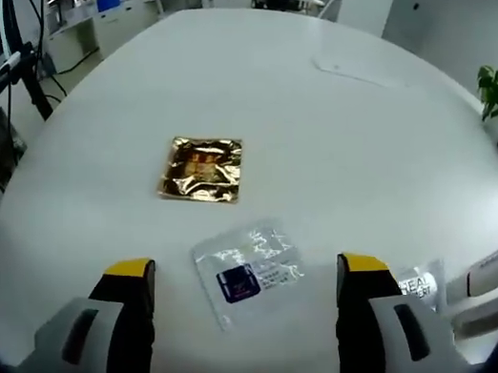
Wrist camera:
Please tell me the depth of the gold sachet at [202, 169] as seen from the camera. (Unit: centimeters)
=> ~16.5 centimeters
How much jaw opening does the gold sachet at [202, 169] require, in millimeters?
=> ~64 millimeters
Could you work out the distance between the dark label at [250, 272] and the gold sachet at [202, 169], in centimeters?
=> ~9.0 centimeters
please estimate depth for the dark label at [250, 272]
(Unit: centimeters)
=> ~11.8 centimeters
